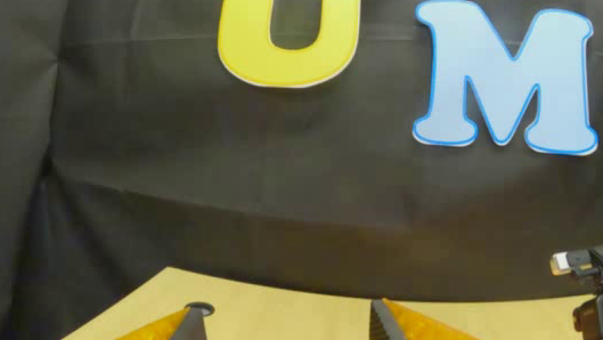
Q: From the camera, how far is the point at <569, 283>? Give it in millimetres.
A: 652
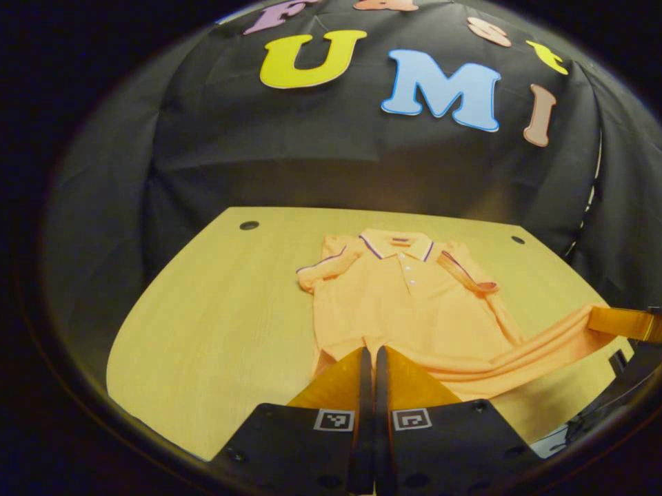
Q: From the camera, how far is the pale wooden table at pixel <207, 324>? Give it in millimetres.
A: 294
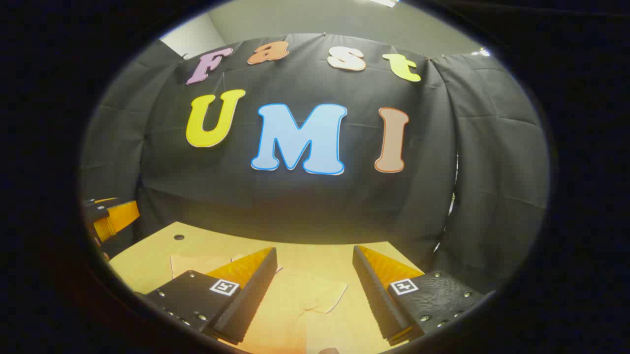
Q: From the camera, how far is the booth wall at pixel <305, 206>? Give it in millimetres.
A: 606
